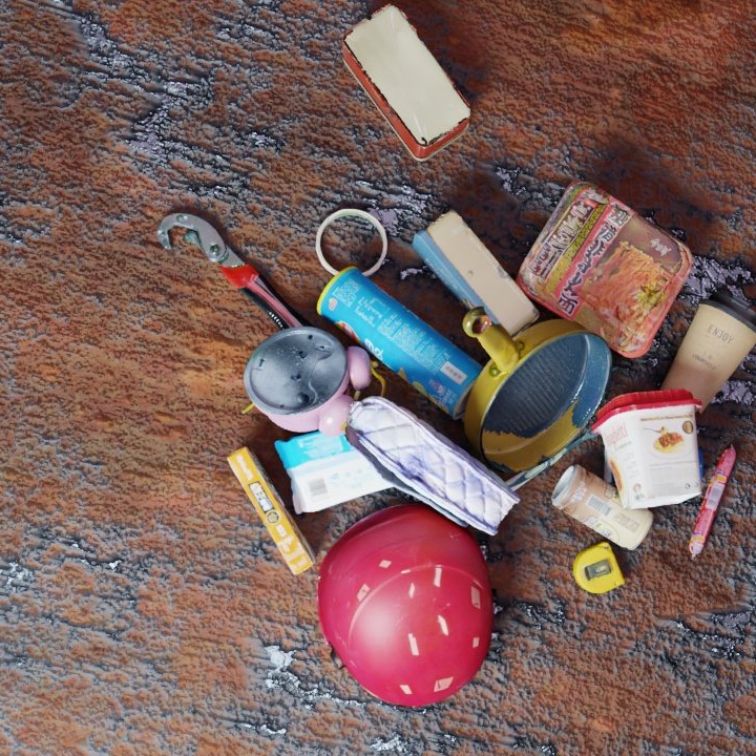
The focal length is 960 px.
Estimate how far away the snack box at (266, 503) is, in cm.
110.4
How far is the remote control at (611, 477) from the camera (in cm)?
121.2
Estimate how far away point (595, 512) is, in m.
1.151
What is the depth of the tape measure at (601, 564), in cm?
118.8
